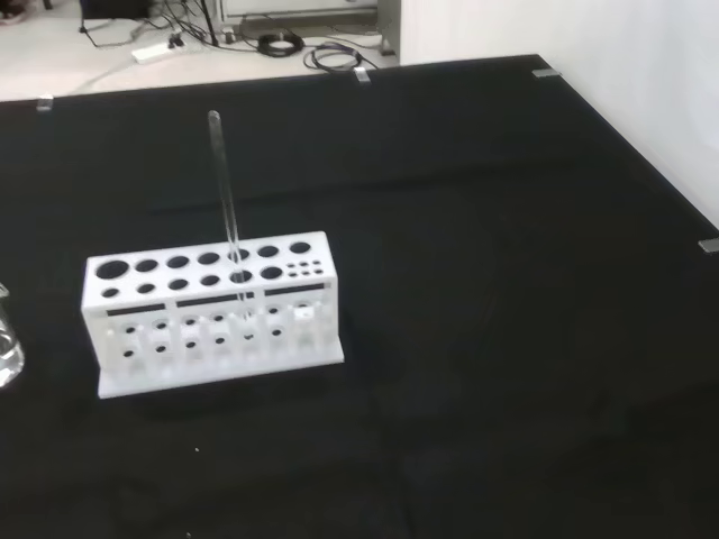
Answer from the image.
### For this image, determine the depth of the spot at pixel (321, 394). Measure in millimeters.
650 mm.

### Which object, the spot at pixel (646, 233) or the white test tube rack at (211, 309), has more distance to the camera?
The spot at pixel (646, 233).

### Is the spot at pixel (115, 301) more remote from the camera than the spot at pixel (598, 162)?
No.

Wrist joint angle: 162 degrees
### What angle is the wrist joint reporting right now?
162 degrees

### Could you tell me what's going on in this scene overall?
A white test tube rack sits on a surface covered in black cloth, with one long, thin, clear piece standing in it. Part of a clear glass-like object shows at the left edge. Behind the surface, dark cables and a white power strip lie on a pale floor.

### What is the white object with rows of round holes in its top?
A test tube rack

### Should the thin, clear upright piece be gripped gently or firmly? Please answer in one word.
Gently

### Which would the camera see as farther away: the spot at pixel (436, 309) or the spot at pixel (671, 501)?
The spot at pixel (436, 309).

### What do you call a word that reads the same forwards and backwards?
A palindrome

